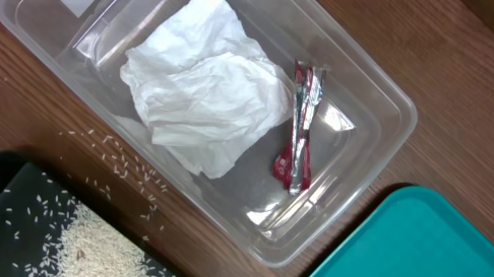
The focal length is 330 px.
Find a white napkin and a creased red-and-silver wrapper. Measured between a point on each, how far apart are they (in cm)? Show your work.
White napkin: pixel (211, 91), depth ≈ 32.8 cm
Creased red-and-silver wrapper: pixel (291, 170), depth ≈ 33.4 cm
Gap in the image plane ≈ 11.1 cm
Depth gap = 33.4 − 32.8 = 0.6 cm
Total distance = √(gap in the image plane² + depth gap²) = √(11.1² + 0.6²) = 11.1 cm
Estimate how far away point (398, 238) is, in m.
0.384
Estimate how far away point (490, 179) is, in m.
0.390
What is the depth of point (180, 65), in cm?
34.6
